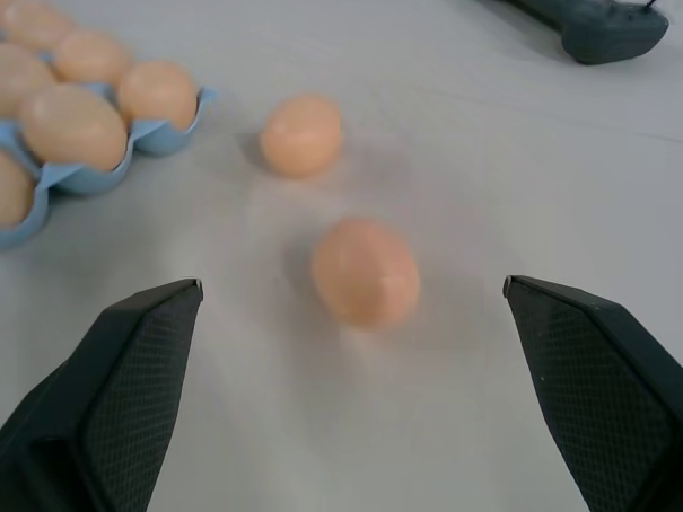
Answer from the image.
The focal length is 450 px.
What distance is pixel [97, 97] from the camera at? I need it in centimeters. Roughly is fine.
Approximately 19 centimeters.
For this image, is the camera closer to pixel [405, 297] or not, when compared with pixel [268, 293]? Answer yes or no.
Yes
Estimate the real-world distance between pixel [138, 82] and pixel [97, 97]. I need it in centimeters. Roughly is fine.
My estimate is 2 centimeters.
Do you think pixel [45, 141] or pixel [81, 45] is closer to the camera?
Pixel [45, 141] is nearer.
distance from camera to pixel [16, 15]? I need it in centimeters. Roughly is fine.
It's 24 centimeters away.
From where this photo was taken, how far away is pixel [138, 82]? I need it in centimeters. Roughly is fine.
That's 20 centimeters.
